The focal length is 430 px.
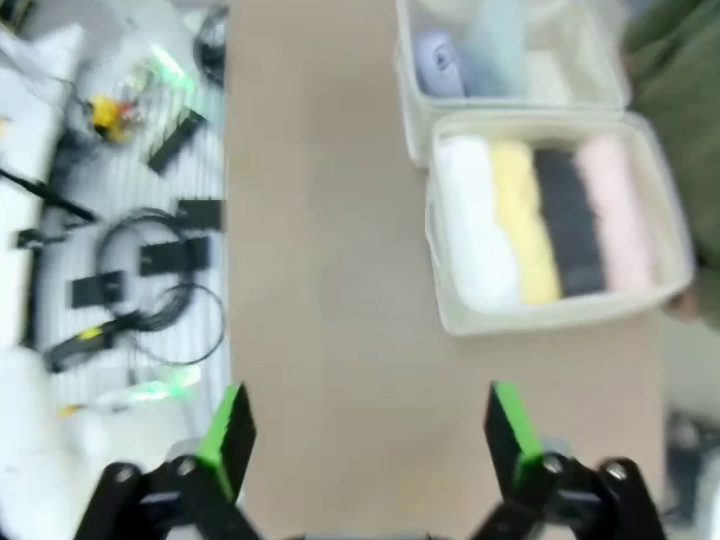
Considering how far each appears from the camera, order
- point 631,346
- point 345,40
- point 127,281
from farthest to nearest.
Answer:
point 127,281
point 345,40
point 631,346

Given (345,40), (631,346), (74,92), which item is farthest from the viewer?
(74,92)

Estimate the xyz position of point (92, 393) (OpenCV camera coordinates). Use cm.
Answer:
(-50.9, 23.4, 68.7)

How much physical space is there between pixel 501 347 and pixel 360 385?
0.19m

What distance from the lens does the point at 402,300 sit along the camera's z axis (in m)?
0.55

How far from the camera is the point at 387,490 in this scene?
1.630 feet

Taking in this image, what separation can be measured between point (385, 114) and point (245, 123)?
21.7 cm

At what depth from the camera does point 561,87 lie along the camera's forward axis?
59.0cm

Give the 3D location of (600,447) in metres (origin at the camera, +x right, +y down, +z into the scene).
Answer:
(0.324, 0.237, 0.481)

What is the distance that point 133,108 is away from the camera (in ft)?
2.64

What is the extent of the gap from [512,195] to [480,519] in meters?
0.41

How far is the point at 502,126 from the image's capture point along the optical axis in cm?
45.8

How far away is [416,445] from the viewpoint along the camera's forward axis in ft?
1.67

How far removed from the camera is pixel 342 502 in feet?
1.63

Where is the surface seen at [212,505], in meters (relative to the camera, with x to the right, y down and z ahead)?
(-0.033, 0.052, 0.081)

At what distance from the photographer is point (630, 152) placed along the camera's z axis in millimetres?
467

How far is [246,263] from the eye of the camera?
58.2 centimetres

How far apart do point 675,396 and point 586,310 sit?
1352 millimetres

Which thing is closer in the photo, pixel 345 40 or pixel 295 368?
pixel 295 368

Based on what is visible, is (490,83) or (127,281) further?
(127,281)

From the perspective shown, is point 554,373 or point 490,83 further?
point 490,83

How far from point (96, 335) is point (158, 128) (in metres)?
0.45

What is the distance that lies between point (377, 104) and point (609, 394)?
1.750 feet
